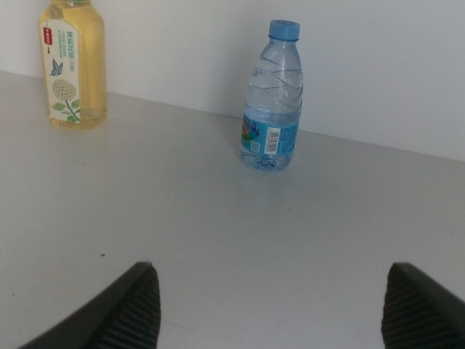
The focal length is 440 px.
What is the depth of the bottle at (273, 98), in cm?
49.0
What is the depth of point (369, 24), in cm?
55.7
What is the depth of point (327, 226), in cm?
43.9
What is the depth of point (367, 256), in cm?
40.4
